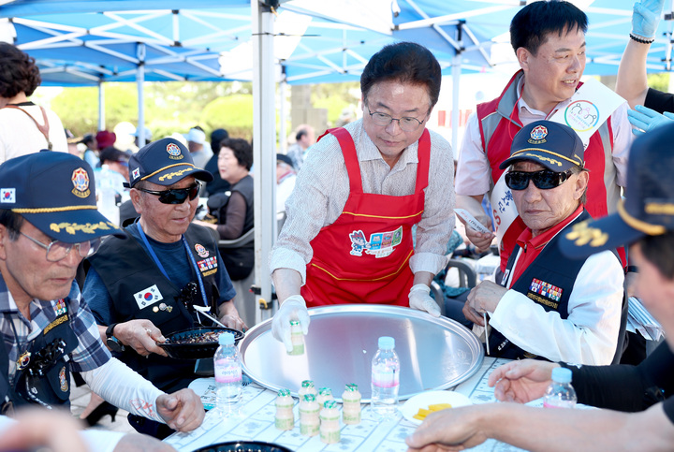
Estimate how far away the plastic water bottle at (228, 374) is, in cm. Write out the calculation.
Opposite edges: (225, 332), (231, 414)
Actual span ~ 26.1 cm
Span in the image = sqrt((231 - 225)**2 + (414 - 332)**2) = 82 px
Focal length ~ 580 px
Depth = focal length * actual span / span in the image = 580 * 26.1 / 82 = 184.6 cm
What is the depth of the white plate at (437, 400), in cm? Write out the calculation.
Opposite edges: (404, 417), (463, 394)
Actual span ~ 18.8 cm
Span in the image = sqrt((463 - 404)**2 + (417 - 394)**2) = 63 px
Depth = focal length * actual span / span in the image = 580 * 18.8 / 63 = 173.1 cm
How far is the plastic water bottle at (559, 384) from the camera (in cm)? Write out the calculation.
Opposite edges: (559, 366), (559, 407)
Actual span ~ 11.7 cm
Span in the image = 407 - 366 = 41 px
Depth = focal length * actual span / span in the image = 580 * 11.7 / 41 = 165.5 cm
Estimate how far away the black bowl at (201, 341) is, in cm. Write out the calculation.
Opposite edges: (158, 345), (244, 335)
Actual span ~ 29.1 cm
Span in the image = sqrt((244 - 158)**2 + (345 - 335)**2) = 87 px
Depth = focal length * actual span / span in the image = 580 * 29.1 / 87 = 194.0 cm
